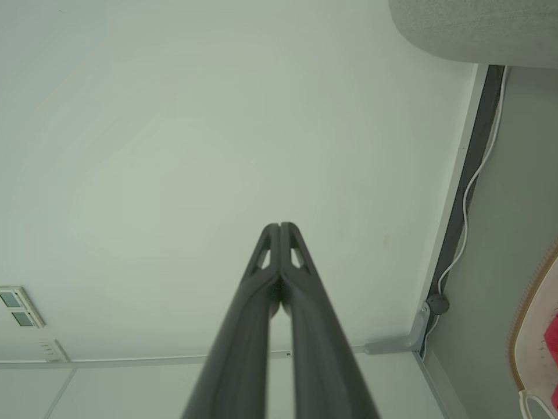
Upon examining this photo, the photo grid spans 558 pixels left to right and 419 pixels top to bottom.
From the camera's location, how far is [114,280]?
2.400 ft

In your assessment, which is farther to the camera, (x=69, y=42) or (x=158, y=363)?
(x=158, y=363)

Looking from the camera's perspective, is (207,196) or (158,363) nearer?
(207,196)

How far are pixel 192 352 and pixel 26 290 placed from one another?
49.2 cm

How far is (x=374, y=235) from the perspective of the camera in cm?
72.0

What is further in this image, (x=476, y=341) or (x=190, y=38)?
(x=476, y=341)

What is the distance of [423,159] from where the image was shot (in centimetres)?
63.1

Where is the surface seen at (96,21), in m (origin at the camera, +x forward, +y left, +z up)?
(0.469, 0.314, 0.324)

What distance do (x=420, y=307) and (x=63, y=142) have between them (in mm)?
977

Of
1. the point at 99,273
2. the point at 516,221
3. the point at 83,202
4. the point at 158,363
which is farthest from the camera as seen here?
the point at 158,363

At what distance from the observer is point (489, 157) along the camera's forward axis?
0.601m

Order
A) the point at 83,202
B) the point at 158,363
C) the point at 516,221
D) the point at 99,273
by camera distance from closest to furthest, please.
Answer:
the point at 516,221 → the point at 83,202 → the point at 99,273 → the point at 158,363

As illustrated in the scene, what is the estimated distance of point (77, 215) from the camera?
63.9 centimetres

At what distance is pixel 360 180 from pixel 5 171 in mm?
775

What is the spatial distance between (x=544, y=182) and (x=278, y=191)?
18.96 inches

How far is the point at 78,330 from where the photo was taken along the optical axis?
811 mm

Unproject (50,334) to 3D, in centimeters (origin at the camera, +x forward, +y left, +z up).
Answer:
(81.4, 67.7, -37.3)

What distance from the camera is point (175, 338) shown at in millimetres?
845

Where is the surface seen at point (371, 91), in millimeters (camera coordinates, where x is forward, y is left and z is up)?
(557, -180, 231)

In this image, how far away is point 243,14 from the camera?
483mm

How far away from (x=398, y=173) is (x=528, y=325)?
1.171 ft

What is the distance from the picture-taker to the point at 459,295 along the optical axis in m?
0.731

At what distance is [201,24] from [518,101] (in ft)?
1.924
